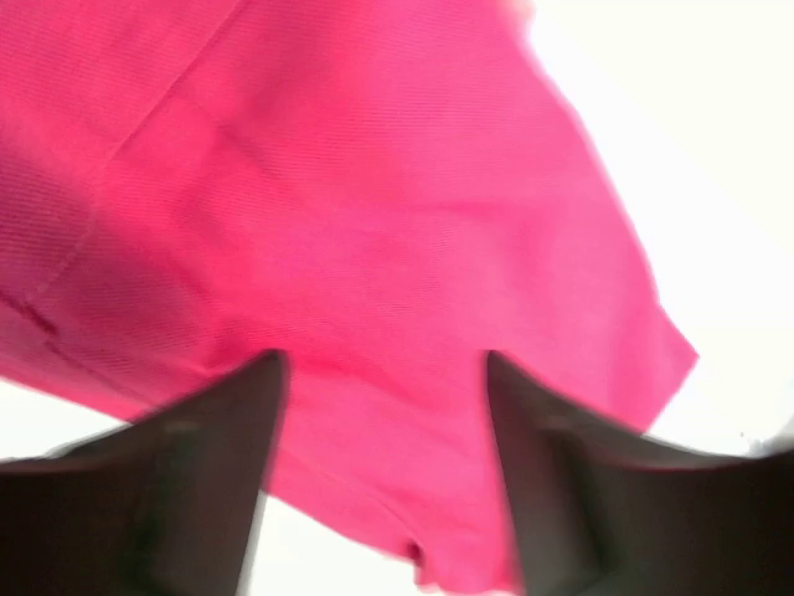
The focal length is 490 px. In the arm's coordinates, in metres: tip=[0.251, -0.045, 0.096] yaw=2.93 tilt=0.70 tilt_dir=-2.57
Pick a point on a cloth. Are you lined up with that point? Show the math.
Cloth: pixel (356, 186)
Spot straight below the gripper: (302, 287)
Error right in the picture: about 0.025 m
Error up in the picture: about 0.039 m
Picture right, in the arm's axes = (cos(yaw), sin(yaw)) = (cos(2.93), sin(2.93)) = (-0.978, 0.210)
Picture up, in the arm's axes = (-sin(yaw), cos(yaw)) = (-0.210, -0.978)
Move = error right * picture right + error up * picture up = 0.025 * (-0.978, 0.210) + 0.039 * (-0.210, -0.978) = (-0.033, -0.033) m
Target = tip + move = (0.251, -0.045) + (-0.033, -0.033) = (0.218, -0.078) m
Distance to move = sqrt((-0.033)^2 + (-0.033)^2) = 0.047 m
Lined up (within 0.02 m)? 0.047 >= 0.02, so no
